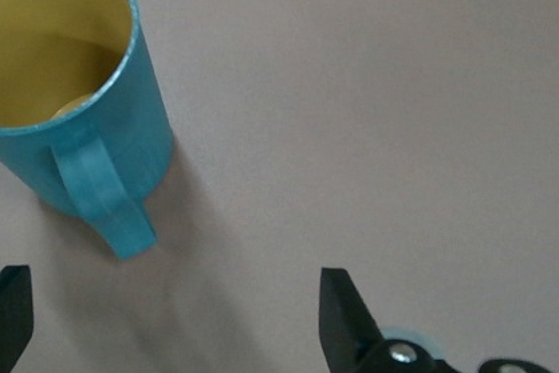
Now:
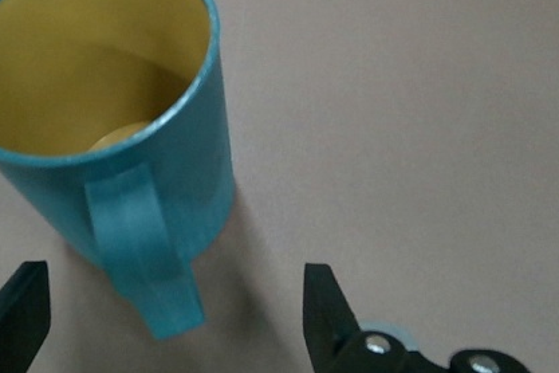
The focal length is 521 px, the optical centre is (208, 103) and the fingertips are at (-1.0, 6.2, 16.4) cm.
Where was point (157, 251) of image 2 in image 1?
[112, 189]
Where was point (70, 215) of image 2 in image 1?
[40, 172]
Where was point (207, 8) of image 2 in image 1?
[128, 0]
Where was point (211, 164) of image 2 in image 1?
[148, 120]
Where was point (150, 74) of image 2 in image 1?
[90, 53]
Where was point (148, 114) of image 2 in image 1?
[92, 85]
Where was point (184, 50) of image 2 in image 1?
[114, 33]
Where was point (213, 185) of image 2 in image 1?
[152, 136]
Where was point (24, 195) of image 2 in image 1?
[2, 161]
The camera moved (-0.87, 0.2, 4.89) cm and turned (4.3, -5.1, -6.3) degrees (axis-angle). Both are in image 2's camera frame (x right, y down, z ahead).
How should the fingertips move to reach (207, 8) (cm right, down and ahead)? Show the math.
Same point in image 1: (128, 0)
Lens distortion: small
Corrected for the turn = (128, 0) rotated by (-4.3, 5.1, 6.3) degrees = (185, 35)
Disparity in y = 35 - 8 = 27 px
Pixels from centre = 35 - 103 = -68 px
Depth = (focal length * move down - pixels from centre * move ahead) / disparity = (521 * 0.2 - (-68) * 4.89) / 27 = (104.2 - (-332.52)) / 27 = 436.72 / 27 = 16.2 cm
Right of the camera = (x - centre x) * depth / focal length = (207 - 208) * 16.2 / 521 = 0.0 cm
Down from the camera = (y - centre y) * depth / focal length = (8 - 103) * 16.2 / 521 = -3.0 cm
Offset = (right, down, depth) - fingertips = (0.0, -3.0, 16.2) - (-1.0, 6.2, 16.4) = (1.0, -9.2, -0.2) cm
Is that point where the fingertips would close? no
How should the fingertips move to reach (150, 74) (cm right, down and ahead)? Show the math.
Same point in image 1: (90, 53)
Lens distortion: small
Corrected for the turn = (90, 53) rotated by (-4.3, 5.1, 6.3) degrees = (142, 83)
Disparity in y = 83 - 74 = 9 px, too small to triangulate
Estimated depth: about 22.3 cm
Right of the camera = (x - centre x) * depth / focal length = (150 - 208) * 22.3 / 521 = -2.5 cm
Down from the camera = (y - centre y) * depth / focal length = (74 - 103) * 22.3 / 521 = -1.2 cm
Offset = (right, down, depth) - fingertips = (-2.5, -1.2, 22.3) - (-1.0, 6.2, 16.4) = (-1.5, -7.4, 5.9) cm
Is that point where the fingertips would close? no
